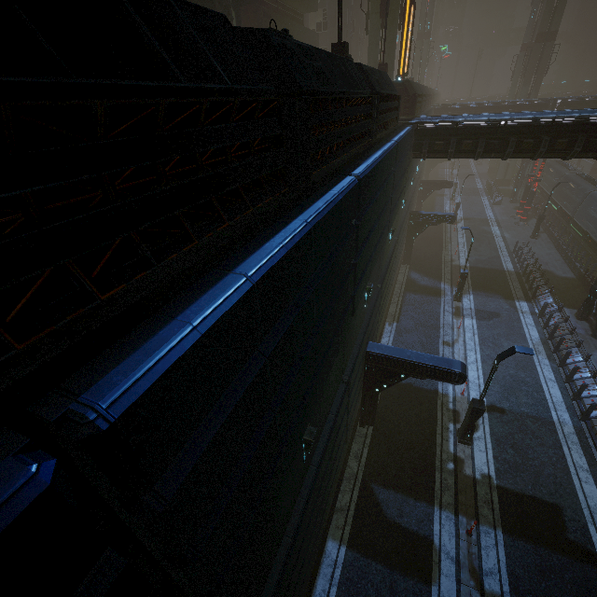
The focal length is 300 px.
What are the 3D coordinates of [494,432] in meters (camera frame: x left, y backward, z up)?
(-9.07, -13.79, -6.18)

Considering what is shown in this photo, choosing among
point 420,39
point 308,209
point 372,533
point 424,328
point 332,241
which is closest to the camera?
point 308,209

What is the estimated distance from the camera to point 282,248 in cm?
324

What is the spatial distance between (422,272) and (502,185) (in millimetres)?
35091

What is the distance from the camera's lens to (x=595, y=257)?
25031 millimetres

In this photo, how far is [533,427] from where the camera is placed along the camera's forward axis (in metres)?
13.9

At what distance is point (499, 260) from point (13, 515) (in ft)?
109

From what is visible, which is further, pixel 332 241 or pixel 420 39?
pixel 420 39

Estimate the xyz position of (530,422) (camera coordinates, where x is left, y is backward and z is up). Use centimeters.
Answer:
(-1096, -1411, -584)

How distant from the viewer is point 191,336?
2086 mm

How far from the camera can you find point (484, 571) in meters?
9.84

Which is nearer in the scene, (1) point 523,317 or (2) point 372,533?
(2) point 372,533

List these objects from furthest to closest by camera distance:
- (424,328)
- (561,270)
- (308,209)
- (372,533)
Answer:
(561,270) > (424,328) > (372,533) > (308,209)

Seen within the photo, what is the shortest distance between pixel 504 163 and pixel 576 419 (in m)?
46.8

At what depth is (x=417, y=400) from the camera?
15461 millimetres

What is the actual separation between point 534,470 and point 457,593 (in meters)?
5.94

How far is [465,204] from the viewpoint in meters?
42.1

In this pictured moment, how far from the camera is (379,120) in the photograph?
9.58 metres

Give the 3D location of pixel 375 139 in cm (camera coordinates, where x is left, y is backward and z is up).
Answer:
(-244, -946, 504)

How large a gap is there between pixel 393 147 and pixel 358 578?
14160mm

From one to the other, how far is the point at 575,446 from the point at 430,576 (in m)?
8.84

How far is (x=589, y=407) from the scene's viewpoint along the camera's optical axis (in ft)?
44.4
